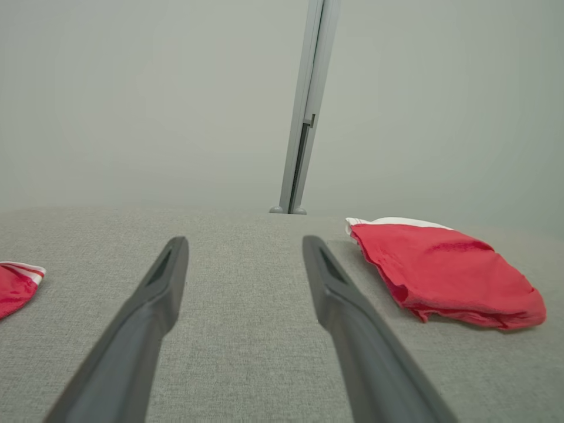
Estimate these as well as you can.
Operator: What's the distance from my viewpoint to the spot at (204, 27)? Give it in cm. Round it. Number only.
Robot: 64
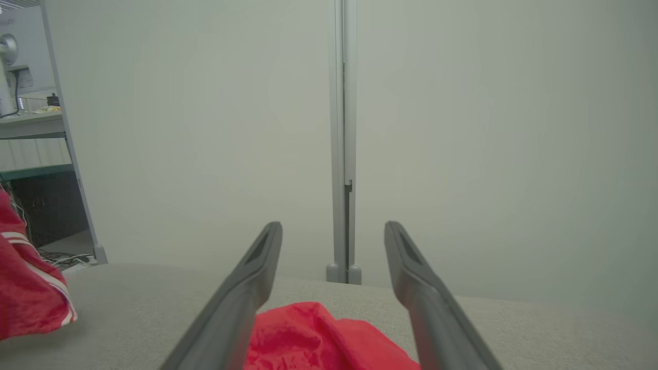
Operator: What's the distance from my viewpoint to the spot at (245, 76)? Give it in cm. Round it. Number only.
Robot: 71
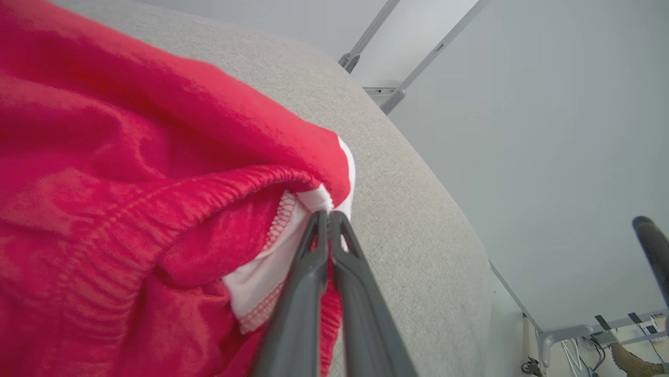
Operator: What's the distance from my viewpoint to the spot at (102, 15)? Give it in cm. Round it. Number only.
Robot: 18
